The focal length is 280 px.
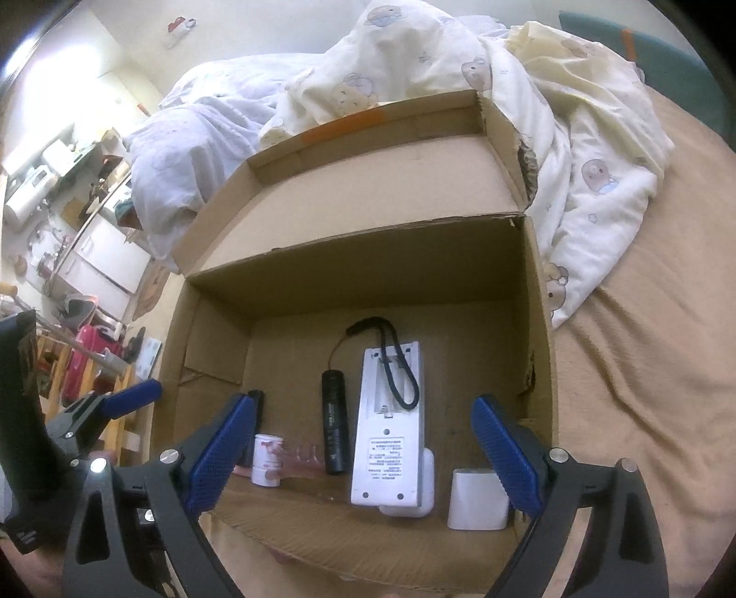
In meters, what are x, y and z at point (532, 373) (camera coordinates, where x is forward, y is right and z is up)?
(0.136, 0.092, -0.030)

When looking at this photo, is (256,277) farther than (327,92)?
No

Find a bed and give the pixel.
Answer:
(644, 368)

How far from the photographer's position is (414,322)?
0.23 m

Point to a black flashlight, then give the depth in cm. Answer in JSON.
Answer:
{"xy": [332, 423], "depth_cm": 20.2}

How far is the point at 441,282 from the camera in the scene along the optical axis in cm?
19.6

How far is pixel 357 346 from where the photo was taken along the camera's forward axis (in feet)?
0.81

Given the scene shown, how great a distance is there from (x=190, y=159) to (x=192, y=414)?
43.9 centimetres

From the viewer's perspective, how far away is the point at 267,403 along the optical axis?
262 mm

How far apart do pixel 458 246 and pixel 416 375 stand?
0.09 m

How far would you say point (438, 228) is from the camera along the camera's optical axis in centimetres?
14.3

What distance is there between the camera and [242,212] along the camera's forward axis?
28.8 centimetres

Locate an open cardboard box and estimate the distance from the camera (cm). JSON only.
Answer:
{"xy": [216, 258], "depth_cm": 21.8}

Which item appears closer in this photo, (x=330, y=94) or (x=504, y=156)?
(x=504, y=156)

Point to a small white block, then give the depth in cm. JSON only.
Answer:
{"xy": [479, 499], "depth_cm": 14.4}

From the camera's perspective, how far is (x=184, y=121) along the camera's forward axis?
1.218ft

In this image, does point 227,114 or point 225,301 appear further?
point 227,114

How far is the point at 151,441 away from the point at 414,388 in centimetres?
22.6

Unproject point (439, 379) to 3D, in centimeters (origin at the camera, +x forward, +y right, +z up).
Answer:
(20.9, 5.6, -4.7)

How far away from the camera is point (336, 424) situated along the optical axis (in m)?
0.20

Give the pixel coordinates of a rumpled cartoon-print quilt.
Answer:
[589,138]

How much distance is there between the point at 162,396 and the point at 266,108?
2.110ft
